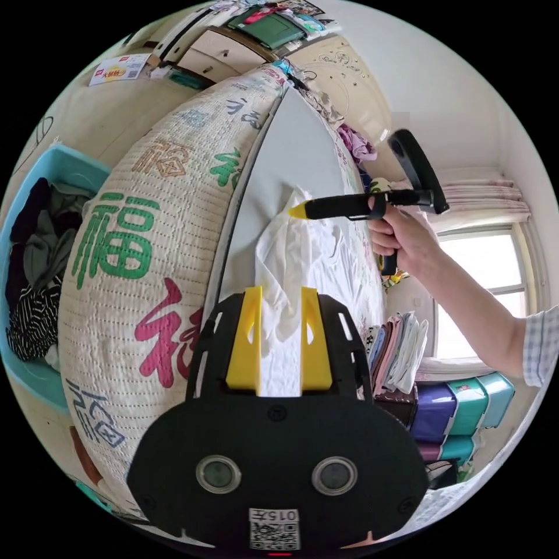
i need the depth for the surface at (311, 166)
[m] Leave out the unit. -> 0.411
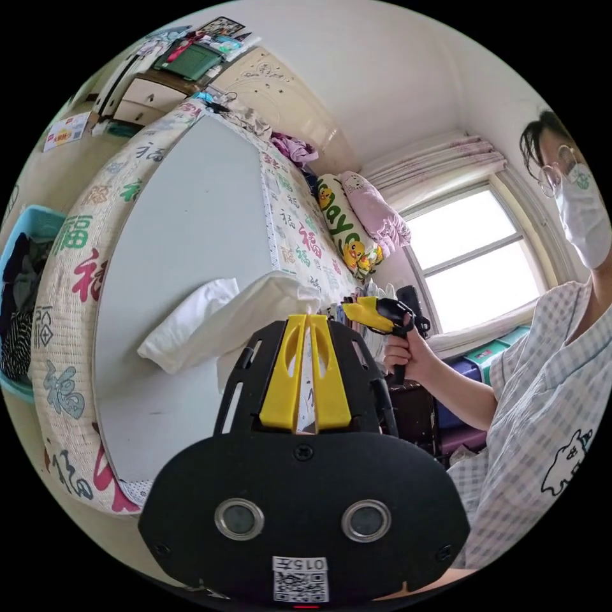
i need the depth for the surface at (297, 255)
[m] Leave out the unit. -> 0.760
